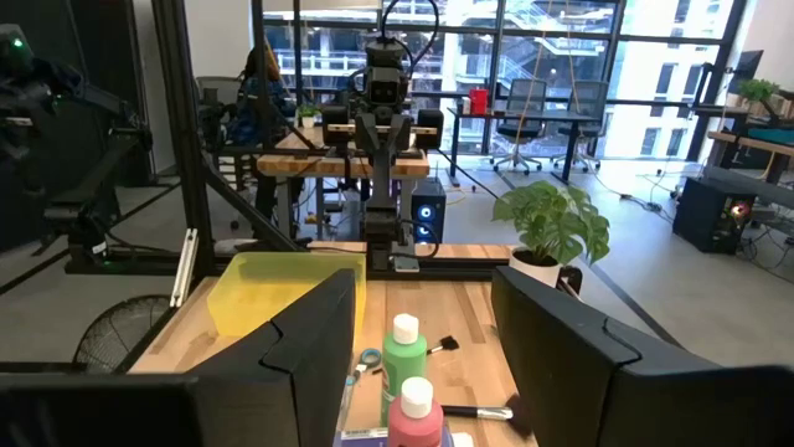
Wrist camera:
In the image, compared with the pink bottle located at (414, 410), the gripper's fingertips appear higher.
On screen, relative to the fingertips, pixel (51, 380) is lower.
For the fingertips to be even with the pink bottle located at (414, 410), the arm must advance 6.7 inches.
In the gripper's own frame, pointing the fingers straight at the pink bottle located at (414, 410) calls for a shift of 0.3 inches right and 8.5 inches down.
